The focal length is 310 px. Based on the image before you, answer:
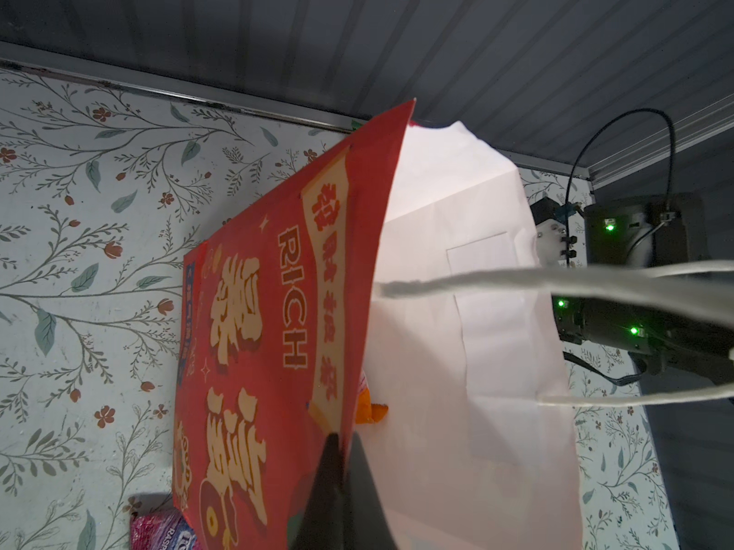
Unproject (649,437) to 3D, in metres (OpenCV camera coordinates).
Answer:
(0.494, 0.269, 0.590)

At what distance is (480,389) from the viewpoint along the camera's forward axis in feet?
0.723

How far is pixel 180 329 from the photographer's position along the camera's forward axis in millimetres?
305

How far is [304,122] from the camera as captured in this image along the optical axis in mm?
421

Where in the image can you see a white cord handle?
[567,285]

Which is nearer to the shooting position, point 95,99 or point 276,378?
point 276,378

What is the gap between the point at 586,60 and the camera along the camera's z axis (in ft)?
1.452

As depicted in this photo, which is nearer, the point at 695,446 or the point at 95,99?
the point at 95,99

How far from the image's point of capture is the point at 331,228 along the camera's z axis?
3.85 inches

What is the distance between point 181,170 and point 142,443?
0.269 meters

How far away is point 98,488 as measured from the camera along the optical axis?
0.832 ft

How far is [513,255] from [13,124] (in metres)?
0.468

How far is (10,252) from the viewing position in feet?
0.843

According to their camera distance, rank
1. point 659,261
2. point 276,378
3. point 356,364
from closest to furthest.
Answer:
point 356,364 → point 276,378 → point 659,261

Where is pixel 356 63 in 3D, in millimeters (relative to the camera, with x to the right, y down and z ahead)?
(-15, -252, 392)

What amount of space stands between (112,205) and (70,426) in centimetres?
20.1

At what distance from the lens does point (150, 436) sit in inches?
10.91

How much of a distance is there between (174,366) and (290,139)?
0.968ft
